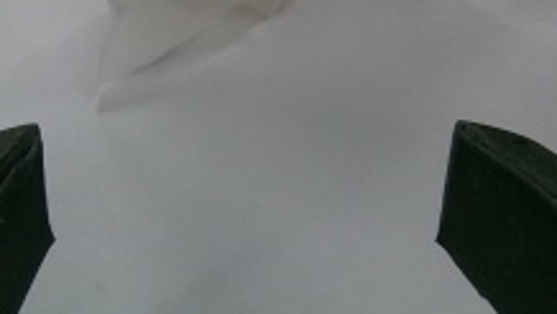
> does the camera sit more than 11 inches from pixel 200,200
No.
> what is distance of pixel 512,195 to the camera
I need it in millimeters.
89 millimeters.
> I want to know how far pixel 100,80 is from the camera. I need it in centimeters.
23.0 centimeters.
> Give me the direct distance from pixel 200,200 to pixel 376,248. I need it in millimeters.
66 millimeters.
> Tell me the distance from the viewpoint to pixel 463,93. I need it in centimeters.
29.6 centimeters.
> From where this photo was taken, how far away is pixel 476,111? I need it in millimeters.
286 millimeters.
